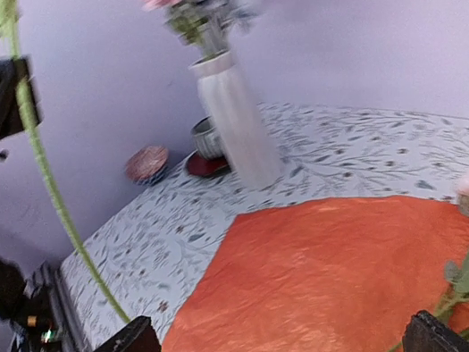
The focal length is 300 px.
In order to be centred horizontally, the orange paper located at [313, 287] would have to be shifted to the left.
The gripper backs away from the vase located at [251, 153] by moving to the right.
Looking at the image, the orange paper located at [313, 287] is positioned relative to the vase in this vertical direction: down.
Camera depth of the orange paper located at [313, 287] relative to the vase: closer.
